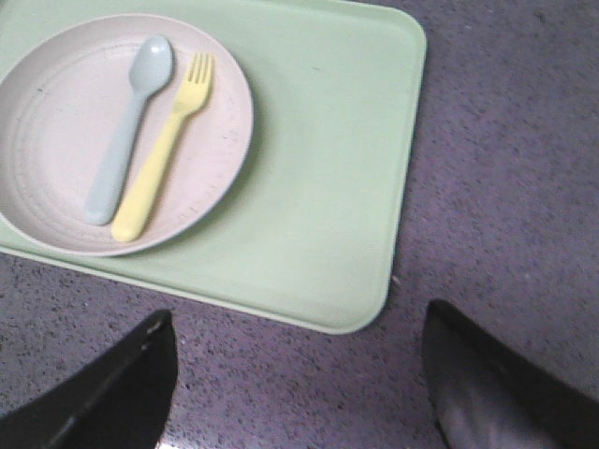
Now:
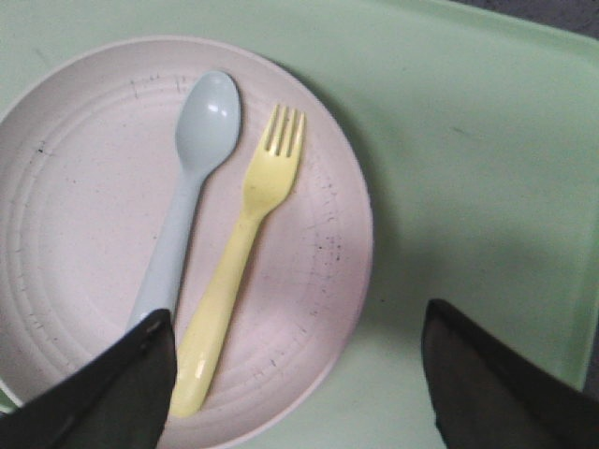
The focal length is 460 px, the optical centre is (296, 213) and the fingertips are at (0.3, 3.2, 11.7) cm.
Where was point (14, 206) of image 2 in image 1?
[19, 122]
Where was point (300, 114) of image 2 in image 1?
[211, 57]
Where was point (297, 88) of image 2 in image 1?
[209, 40]
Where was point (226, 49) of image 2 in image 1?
[164, 19]
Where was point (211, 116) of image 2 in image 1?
[153, 61]
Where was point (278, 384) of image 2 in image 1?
[195, 220]
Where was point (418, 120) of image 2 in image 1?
[290, 64]
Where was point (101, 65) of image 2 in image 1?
[83, 35]
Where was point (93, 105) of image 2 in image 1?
[76, 62]
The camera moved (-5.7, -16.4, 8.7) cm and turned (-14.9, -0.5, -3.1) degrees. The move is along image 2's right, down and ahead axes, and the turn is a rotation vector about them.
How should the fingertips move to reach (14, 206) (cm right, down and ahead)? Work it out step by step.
In image 1: (19, 122)
Lens distortion: small
Without the rotation = (19, 122) rotated by (14.9, 0.5, 3.1) degrees = (7, -28)
Shift in y = -28 - 206 = -234 px
Pixels from centre = -28 - 213 = -241 px
Depth = (focal length × move down - pixels from centre × move ahead) / shift = (460 × (-16.4) - (-241) × 8.7) / (-234) = (-7544 - (-2096.7)) / (-234) = -5447.3 / (-234) = 23.3 cm
Right of the camera = (x - centre x) × depth / focal length = (14 - 296) × 23.3 / 460 = -14.3 cm
Down from the camera = (y - centre y) × depth / focal length = (206 - 213) × 23.3 / 460 = -0.4 cm
From the fingertips = (right, down, depth) - fingertips = (-14.3, -0.4, 23.3) - (0.3, 3.2, 11.7) = (-14.6, -3.6, 11.6) cm
If I closed now, would that point be between the fingertips? no
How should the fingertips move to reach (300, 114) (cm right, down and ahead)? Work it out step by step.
In image 1: (211, 57)
Lens distortion: small
Without the rotation = (211, 57) rotated by (14.9, 0.5, 3.1) degrees = (217, -98)
Shift in y = -98 - 114 = -212 px
Pixels from centre = -98 - 213 = -311 px
Depth = (focal length × move down - pixels from centre × move ahead) / shift = (460 × (-16.4) - (-311) × 8.7) / (-212) = (-7544 - (-2705.7)) / (-212) = -4838.3 / (-212) = 22.8 cm
Right of the camera = (x - centre x) × depth / focal length = (300 - 296) × 22.8 / 460 = 0.2 cm
Down from the camera = (y - centre y) × depth / focal length = (114 - 213) × 22.8 / 460 = -4.9 cm
From the fingertips = (right, down, depth) - fingertips = (0.2, -4.9, 22.8) - (0.3, 3.2, 11.7) = (-0.1, -8.1, 11.1) cm
If I closed now, would that point be between the fingertips? no
